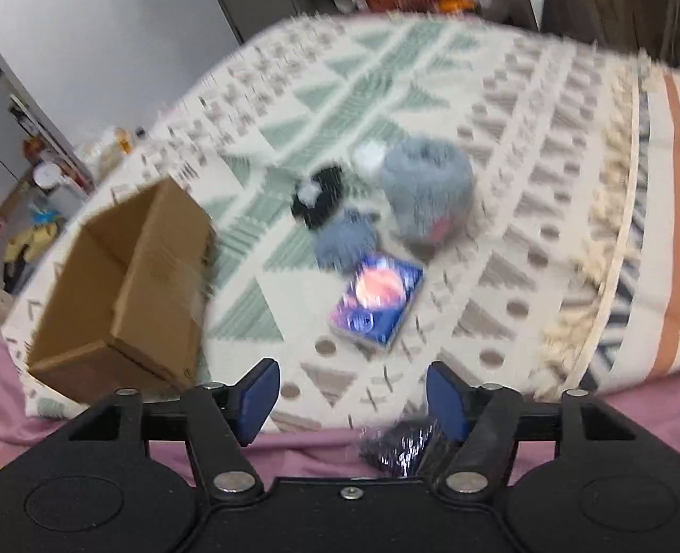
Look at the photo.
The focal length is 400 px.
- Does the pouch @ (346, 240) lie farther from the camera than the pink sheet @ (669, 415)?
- yes
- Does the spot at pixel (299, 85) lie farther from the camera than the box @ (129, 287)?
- yes
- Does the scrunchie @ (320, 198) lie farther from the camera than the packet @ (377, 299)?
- yes
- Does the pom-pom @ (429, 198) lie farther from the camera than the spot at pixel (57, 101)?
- no
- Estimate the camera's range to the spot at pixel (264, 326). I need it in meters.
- Approximately 0.341 m.
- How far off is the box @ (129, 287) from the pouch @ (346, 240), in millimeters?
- The distance is about 184 mm.
